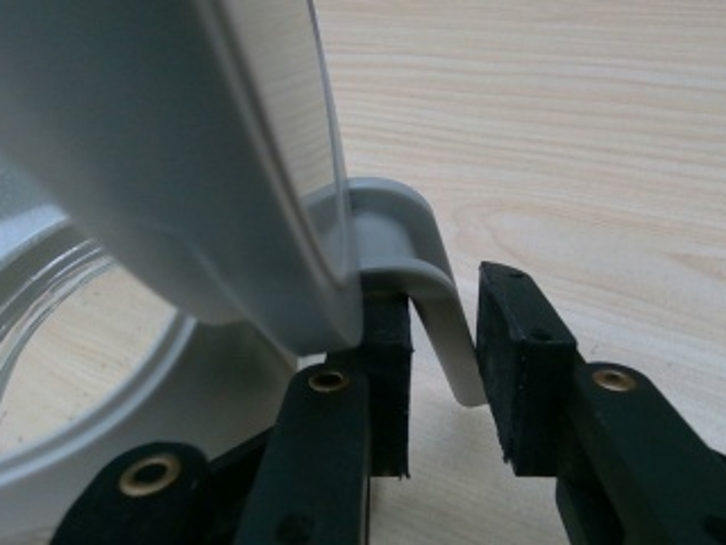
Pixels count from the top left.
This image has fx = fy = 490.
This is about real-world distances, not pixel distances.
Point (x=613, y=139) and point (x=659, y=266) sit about 0.07 m from each other.
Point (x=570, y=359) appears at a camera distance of 0.07 m.
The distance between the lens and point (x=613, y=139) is 0.21 m.
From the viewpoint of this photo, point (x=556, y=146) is 0.21 m away.
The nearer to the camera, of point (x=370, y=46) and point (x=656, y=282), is point (x=656, y=282).
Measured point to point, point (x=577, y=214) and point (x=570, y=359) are 0.13 m apart.
